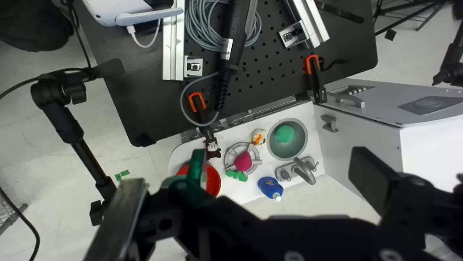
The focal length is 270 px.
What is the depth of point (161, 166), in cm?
138.6
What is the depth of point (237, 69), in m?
0.512
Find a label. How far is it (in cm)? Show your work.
Position in the image: (225, 53)
Opposite edges: (224, 59), (228, 38)
Apparent size = √((228 - 224)² + (59 - 38)²) = 21 px
True size ≈ 3.8 cm
Distance from the camera = focal length × true size / apparent size = 270 × 3.8 / 21 = 48.9 cm
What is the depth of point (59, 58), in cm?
115.9
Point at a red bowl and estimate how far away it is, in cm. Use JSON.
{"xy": [212, 185], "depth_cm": 91.3}
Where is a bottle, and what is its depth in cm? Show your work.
Position in the image: (270, 187)
Opposite edges: (265, 195), (277, 182)
Apparent size = √((277 - 265)² + (195 - 182)²) = 18 px
True size ≈ 6.5 cm
Distance from the camera = focal length × true size / apparent size = 270 × 6.5 / 18 = 97.5 cm
